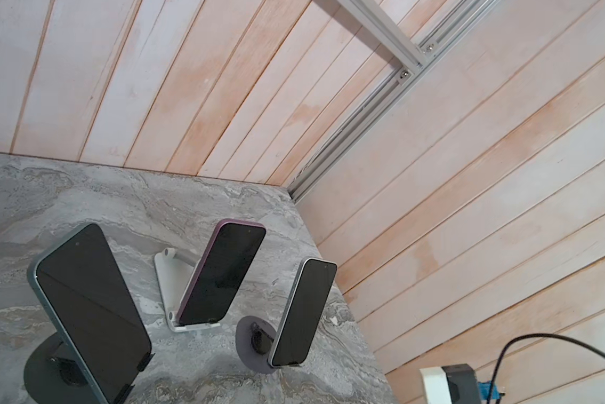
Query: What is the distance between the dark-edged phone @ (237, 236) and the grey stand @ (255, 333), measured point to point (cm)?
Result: 18 cm.
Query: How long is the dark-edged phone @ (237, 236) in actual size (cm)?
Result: 15 cm.
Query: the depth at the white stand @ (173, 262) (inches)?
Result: 20 in.
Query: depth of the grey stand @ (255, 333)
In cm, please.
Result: 54 cm.
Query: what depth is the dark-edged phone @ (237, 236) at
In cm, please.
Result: 42 cm.
